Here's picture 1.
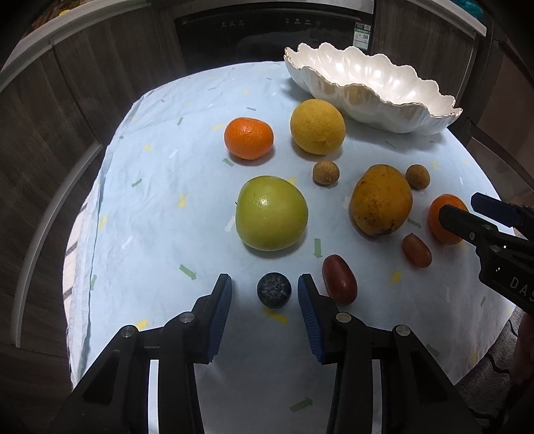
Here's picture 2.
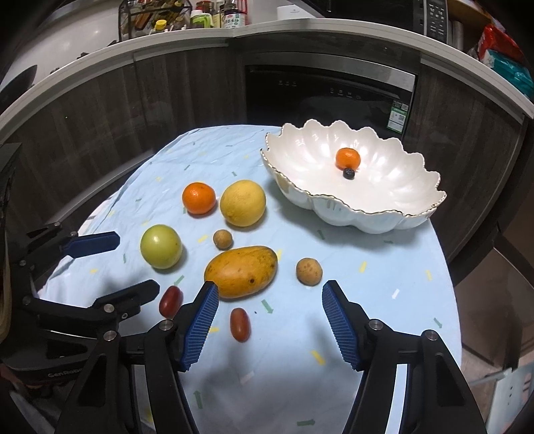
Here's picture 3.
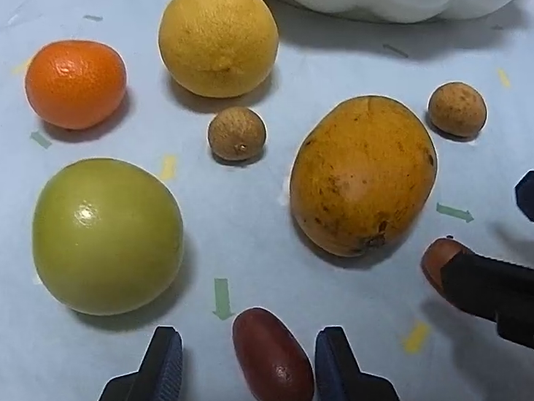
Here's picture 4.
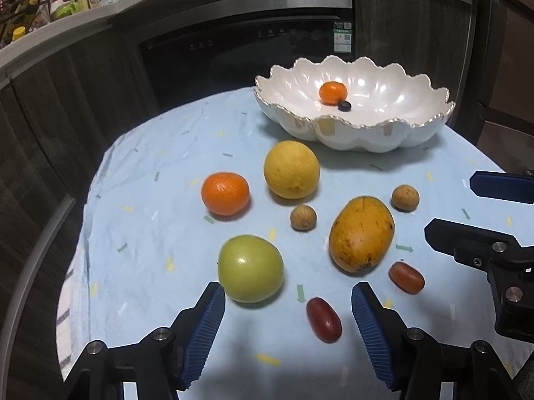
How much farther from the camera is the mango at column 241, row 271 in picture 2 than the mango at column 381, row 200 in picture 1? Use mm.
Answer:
54
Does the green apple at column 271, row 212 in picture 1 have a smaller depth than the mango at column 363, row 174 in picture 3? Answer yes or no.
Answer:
Yes
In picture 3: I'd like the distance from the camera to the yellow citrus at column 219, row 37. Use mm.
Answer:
170
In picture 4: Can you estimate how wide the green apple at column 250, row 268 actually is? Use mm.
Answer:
45
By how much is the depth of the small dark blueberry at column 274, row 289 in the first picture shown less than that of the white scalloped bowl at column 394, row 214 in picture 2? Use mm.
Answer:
52
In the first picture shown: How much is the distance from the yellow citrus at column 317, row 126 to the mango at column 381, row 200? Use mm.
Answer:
84
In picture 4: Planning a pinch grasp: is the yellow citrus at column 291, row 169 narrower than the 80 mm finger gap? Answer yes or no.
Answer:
Yes
